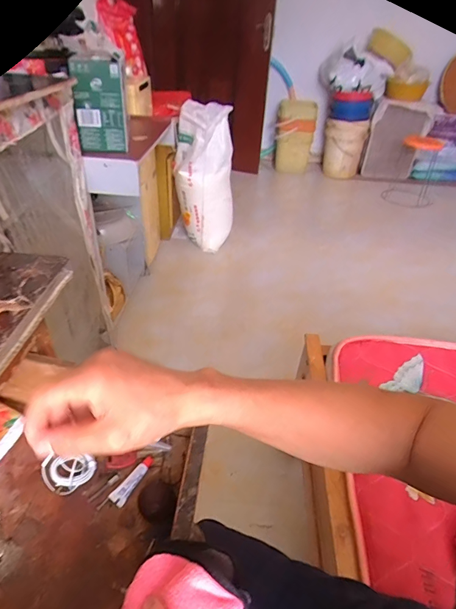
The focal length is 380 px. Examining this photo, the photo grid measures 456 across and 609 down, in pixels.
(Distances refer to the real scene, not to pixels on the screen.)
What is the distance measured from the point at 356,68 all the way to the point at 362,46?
172 millimetres

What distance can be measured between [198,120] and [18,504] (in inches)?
60.56

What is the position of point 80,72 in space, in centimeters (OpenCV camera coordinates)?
(-35.8, -56.4, 92.4)

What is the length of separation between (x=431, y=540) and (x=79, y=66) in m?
1.21

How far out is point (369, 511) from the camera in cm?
64.1

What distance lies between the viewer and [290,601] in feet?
1.65

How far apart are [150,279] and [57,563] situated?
1.49m

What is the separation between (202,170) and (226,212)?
0.25 metres

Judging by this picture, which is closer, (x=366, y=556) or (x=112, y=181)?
(x=366, y=556)

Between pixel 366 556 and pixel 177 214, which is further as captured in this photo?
pixel 177 214

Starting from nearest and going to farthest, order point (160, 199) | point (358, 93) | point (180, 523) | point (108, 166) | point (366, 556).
point (180, 523)
point (366, 556)
point (108, 166)
point (160, 199)
point (358, 93)

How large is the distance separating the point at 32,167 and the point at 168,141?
0.75 m

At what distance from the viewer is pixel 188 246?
1.98m

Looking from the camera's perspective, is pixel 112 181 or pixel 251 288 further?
pixel 251 288

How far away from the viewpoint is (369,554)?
60.8cm

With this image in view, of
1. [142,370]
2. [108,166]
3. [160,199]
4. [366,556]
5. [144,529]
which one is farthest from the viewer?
[160,199]

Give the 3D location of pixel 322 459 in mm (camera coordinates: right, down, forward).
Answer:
(88, 143, 351)

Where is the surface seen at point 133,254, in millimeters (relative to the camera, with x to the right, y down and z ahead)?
(-415, -219, 1675)

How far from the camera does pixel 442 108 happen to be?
1702mm

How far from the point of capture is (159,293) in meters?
1.84

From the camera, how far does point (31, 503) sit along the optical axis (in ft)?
1.35

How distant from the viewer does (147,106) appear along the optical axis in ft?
4.95

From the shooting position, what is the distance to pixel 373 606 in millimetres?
501
